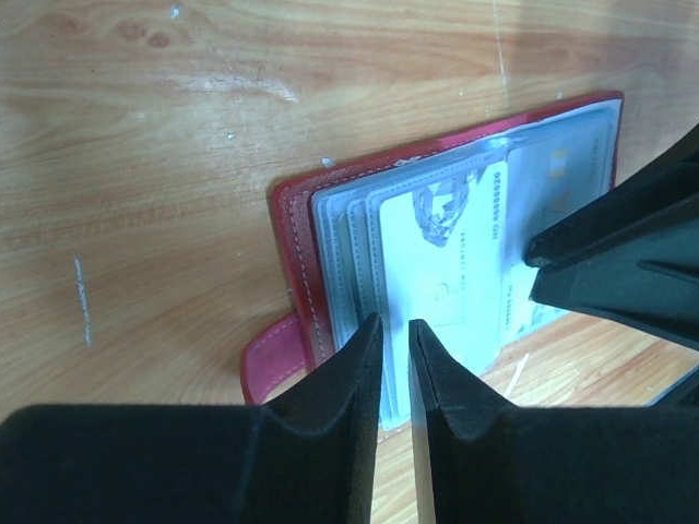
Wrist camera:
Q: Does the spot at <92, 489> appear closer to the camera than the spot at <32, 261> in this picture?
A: Yes
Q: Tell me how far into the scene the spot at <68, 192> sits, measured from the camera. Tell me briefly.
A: The spot at <68, 192> is at a depth of 4.2 inches.
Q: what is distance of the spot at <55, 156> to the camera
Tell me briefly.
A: The depth of the spot at <55, 156> is 4.1 inches.
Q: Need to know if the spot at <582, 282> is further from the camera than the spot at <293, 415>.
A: Yes
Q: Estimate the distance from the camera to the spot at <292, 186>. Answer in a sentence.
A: The range from the camera to the spot at <292, 186> is 5.2 inches.
